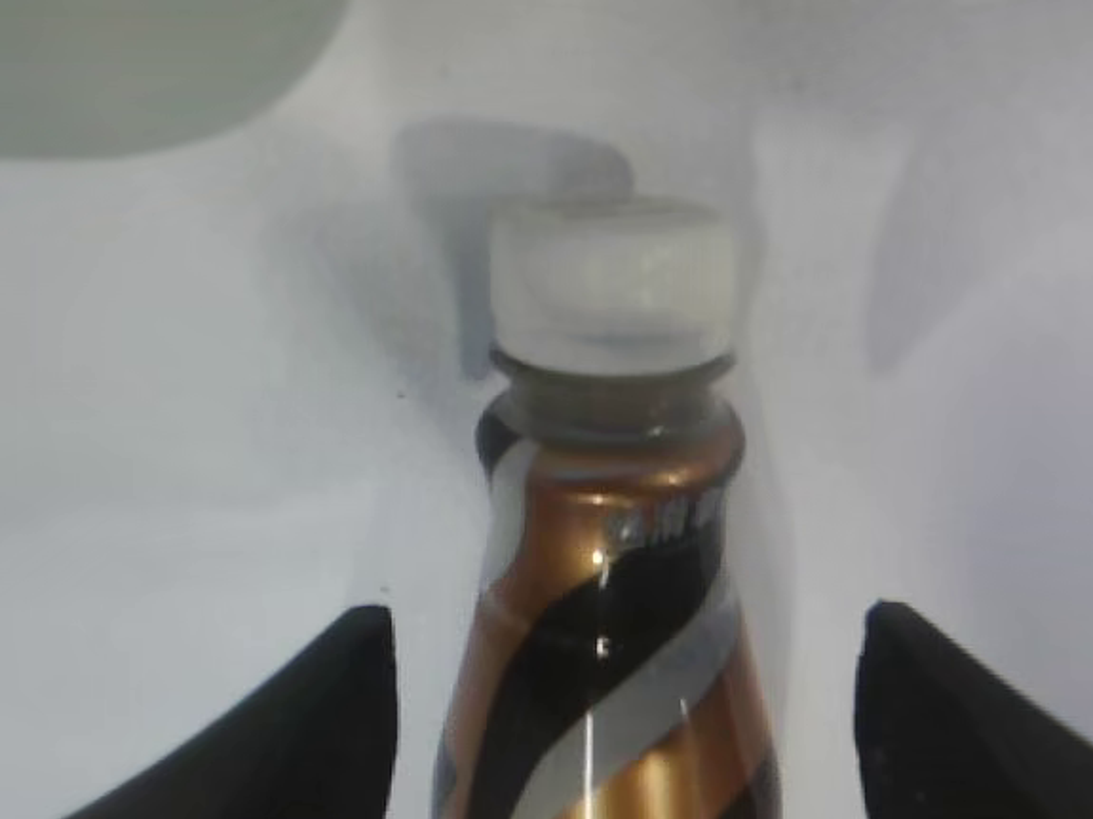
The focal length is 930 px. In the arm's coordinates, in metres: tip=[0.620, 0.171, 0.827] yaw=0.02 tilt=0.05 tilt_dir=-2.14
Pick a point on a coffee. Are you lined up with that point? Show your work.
Coffee: pixel (609, 721)
Where the gripper would land: (627, 671)
Gap right in the image ≈ -0.002 m
Gap up in the image ≈ -0.005 m
Image right, in the arm's axes = (cos(yaw), sin(yaw)) = (cos(0.02), sin(0.02)) = (1.000, 0.020)
Image up, in the arm's axes = (-sin(yaw), cos(yaw)) = (-0.020, 1.000)
Move = gap right × image right + gap up × image up = -0.002 × (1.000, 0.020) + (-0.005) × (-0.020, 1.000) = (-0.002, -0.005) m
Goal = tip + move = (0.620, 0.171) + (-0.002, -0.005) = (0.618, 0.166) m
Distance to move = √((-0.002)² + (-0.005)²) = 0.005 m
Lined up (within 0.02 m)? 0.005 < 0.02, so yes
